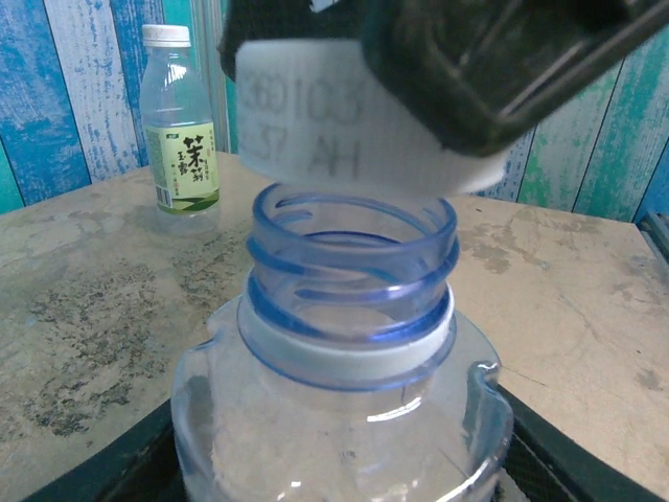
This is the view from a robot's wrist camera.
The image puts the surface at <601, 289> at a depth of 0.388 m.
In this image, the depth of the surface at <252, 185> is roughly 0.595 m.
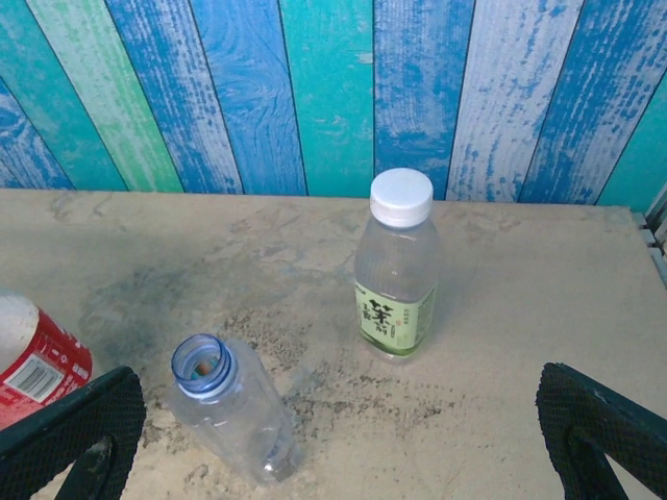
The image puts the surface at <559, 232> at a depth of 0.486 m.
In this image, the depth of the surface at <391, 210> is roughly 0.255 m.
